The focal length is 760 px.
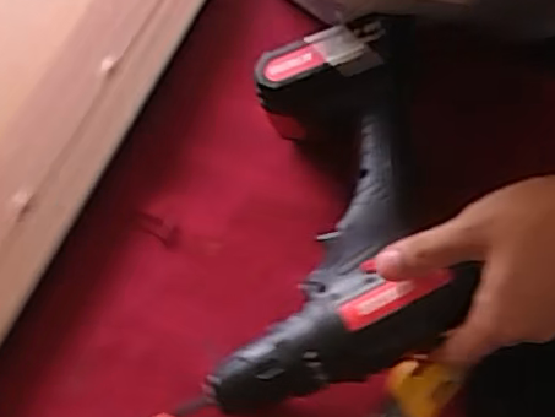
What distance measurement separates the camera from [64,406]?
0.463 meters

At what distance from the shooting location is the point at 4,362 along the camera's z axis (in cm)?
47.5

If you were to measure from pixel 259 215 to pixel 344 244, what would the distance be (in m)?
0.088

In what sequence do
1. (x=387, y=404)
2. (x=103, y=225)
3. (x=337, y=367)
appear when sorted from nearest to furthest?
(x=337, y=367)
(x=387, y=404)
(x=103, y=225)

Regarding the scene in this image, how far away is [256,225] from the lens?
1.725ft

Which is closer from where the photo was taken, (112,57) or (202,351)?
(202,351)

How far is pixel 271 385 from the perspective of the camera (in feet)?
1.442

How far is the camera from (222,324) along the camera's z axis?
19.64 inches

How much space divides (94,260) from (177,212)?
0.065 m

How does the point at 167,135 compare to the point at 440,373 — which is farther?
the point at 167,135

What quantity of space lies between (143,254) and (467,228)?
21.9 cm

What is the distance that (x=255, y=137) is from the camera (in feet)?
1.810

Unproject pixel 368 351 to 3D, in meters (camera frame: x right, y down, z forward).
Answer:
(0.049, 0.078, 0.420)

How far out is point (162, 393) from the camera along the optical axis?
1.559 feet

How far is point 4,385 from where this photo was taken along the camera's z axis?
46.8cm

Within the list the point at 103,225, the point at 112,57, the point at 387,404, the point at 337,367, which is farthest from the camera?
the point at 112,57

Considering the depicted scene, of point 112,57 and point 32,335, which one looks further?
point 112,57

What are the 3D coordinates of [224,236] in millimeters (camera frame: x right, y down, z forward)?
(-36, 19, 522)

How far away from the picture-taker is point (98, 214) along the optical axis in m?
0.517

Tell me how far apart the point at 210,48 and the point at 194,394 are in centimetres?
25.9

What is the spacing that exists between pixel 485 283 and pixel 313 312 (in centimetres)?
9.9

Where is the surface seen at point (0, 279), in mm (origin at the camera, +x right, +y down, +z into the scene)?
(-182, 46, 494)

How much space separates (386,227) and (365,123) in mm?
70
